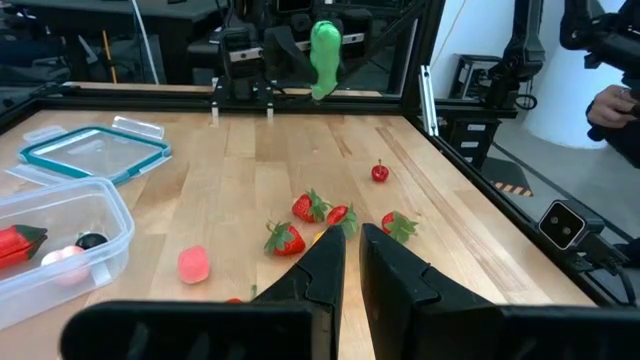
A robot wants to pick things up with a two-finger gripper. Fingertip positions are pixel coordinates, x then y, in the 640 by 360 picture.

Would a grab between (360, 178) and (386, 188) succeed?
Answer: No

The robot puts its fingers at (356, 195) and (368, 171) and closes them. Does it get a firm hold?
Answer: No

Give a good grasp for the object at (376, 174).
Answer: [[368, 170], [392, 182]]

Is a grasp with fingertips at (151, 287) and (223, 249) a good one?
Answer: Yes

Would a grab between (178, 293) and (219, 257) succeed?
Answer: Yes

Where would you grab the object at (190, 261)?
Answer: [[166, 278], [220, 265]]

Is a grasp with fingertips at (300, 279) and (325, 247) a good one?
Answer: No

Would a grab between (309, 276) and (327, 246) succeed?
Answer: No

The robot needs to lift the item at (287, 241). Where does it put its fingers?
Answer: [[259, 233], [315, 253]]

